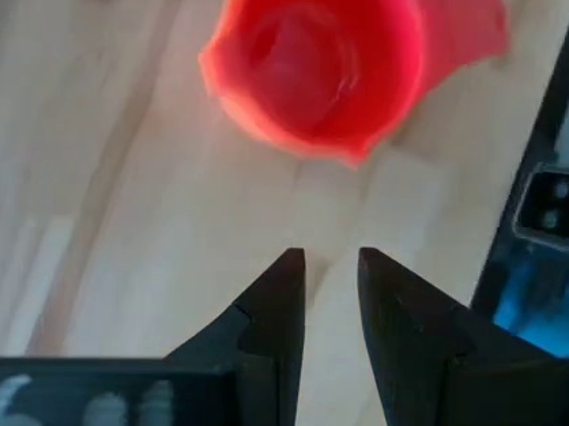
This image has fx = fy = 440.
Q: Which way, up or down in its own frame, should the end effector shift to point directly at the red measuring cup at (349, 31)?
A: Up
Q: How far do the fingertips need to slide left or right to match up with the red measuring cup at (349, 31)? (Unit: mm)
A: Right 14 millimeters
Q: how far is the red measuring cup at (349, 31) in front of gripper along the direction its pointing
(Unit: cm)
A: 11.7 centimeters
